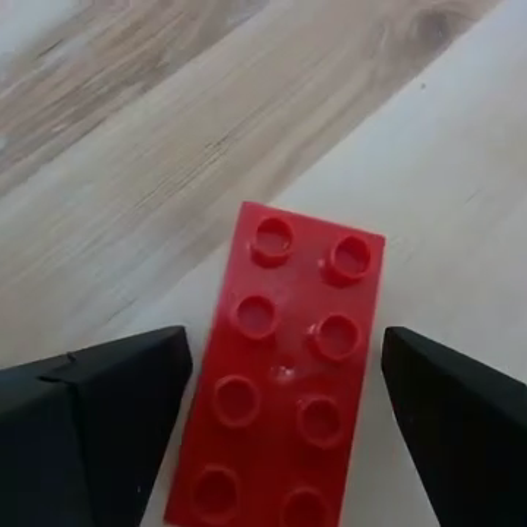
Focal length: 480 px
[INFO] the small red studded plastic brick at 262,467 lateral displacement from the gripper axis: left: 0.2 in
[INFO] Wrist image vertical direction from the gripper axis for the small red studded plastic brick at 262,467: down
